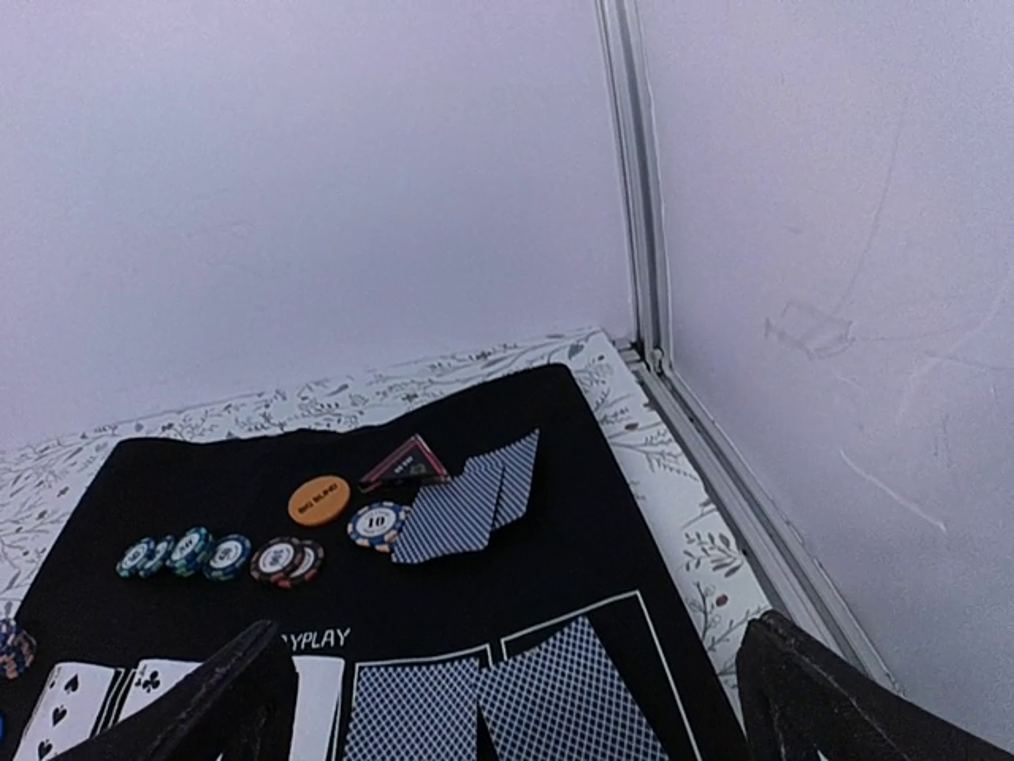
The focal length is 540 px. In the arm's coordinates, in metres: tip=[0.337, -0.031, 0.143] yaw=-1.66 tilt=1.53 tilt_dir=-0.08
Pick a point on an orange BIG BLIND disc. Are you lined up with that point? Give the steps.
Orange BIG BLIND disc: at (319, 500)
Spot straight below the gripper: below the image
Offset right in the image ≈ -0.160 m
Offset up in the image ≈ 0.224 m
Image right, in the arm's axes = (cos(yaw), sin(yaw)) = (cos(-1.66), sin(-1.66)) = (-0.089, -0.996)
Image up, in the arm's axes = (-sin(yaw), cos(yaw)) = (0.996, -0.089)
Move = offset right × image right + offset up × image up = -0.160 × (-0.089, -0.996) + 0.224 × (0.996, -0.089) = (0.237, 0.139) m
Target = tip + move = (0.337, -0.031) + (0.237, 0.139) = (0.574, 0.108) m
Length of the move = √(0.237² + 0.139²) = 0.275 m
Lined up (within 0.02 m)? 0.275 ≥ 0.02, so no
